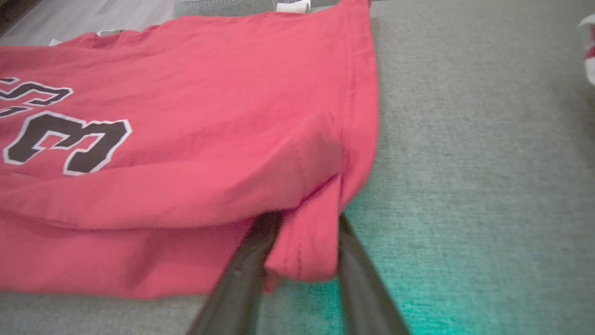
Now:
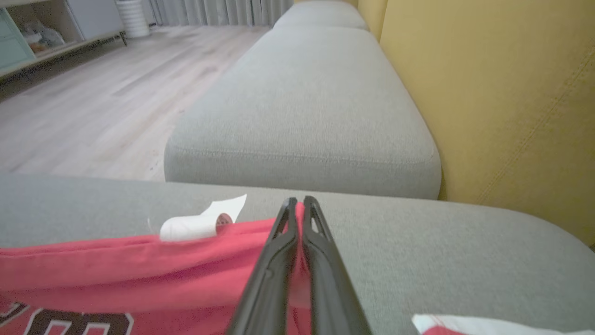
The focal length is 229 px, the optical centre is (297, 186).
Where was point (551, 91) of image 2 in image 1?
out of view
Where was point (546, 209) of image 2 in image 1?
out of view
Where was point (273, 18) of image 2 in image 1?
out of view
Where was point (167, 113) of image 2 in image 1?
[161, 19]
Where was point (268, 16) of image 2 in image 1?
out of view
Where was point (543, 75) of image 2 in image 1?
out of view
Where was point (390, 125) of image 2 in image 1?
out of view
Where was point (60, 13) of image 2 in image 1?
out of view
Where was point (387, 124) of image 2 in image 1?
out of view
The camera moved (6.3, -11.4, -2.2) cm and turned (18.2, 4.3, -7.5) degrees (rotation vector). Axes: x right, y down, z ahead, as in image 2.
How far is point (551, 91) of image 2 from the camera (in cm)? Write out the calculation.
In image 1: out of view, so can't triangulate
Estimated depth ≈ 26.4 cm
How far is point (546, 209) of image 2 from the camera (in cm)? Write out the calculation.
In image 1: out of view, so can't triangulate
Estimated depth ≈ 33.8 cm
